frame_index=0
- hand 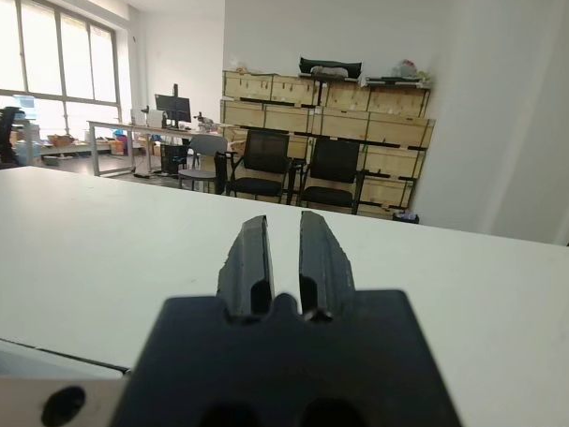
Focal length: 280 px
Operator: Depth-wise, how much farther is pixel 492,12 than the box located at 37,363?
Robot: 2.00 m
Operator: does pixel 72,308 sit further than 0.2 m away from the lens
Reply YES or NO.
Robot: YES
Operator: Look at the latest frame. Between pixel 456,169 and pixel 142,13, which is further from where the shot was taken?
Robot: pixel 142,13
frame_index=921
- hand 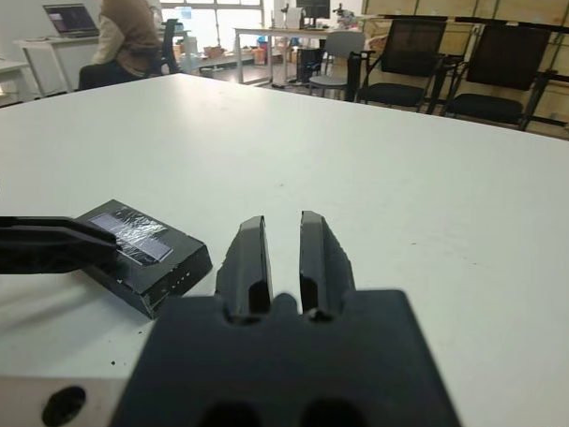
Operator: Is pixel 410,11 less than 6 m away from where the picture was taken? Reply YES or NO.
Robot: YES
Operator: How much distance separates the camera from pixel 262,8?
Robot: 4.21 m
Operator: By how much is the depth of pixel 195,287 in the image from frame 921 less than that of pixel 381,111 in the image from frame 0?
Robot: 2.65 m
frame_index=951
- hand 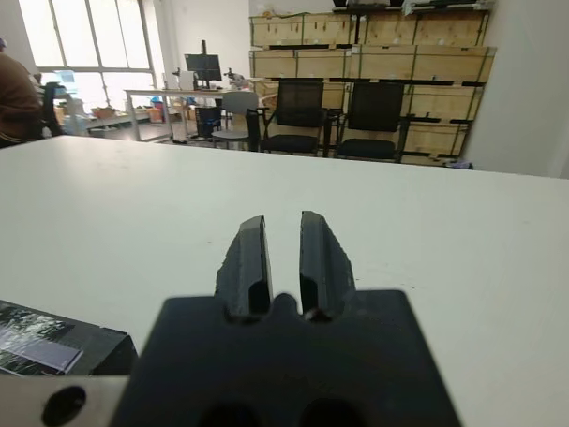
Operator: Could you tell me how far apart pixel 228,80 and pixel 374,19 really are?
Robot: 2.11 m
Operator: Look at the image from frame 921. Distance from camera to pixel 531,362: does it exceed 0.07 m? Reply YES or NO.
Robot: YES
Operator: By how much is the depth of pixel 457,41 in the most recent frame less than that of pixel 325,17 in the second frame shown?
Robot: 1.11 m
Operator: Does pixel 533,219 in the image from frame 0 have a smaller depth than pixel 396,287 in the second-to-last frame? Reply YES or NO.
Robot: NO
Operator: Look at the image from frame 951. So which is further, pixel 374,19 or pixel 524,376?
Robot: pixel 374,19
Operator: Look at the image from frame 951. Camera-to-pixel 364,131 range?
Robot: 2.62 m
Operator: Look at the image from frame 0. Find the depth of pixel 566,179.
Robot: 2.11 m
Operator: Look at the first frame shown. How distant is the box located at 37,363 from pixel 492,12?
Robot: 3.14 m
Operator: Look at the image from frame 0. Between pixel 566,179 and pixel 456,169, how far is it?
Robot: 0.80 m
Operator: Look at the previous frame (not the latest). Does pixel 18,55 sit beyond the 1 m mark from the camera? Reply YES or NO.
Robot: YES
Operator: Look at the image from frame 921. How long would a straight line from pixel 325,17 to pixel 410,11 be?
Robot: 1.36 m
